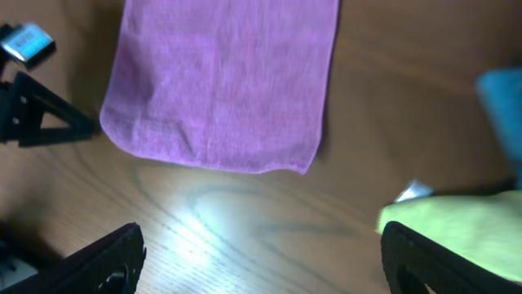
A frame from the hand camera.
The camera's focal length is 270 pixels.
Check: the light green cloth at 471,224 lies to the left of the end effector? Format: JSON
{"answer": false}
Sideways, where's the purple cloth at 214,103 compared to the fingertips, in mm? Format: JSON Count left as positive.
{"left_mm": 58}
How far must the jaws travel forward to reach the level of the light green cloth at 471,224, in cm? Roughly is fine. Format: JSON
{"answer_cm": 12}
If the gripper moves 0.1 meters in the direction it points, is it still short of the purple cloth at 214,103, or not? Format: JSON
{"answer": true}
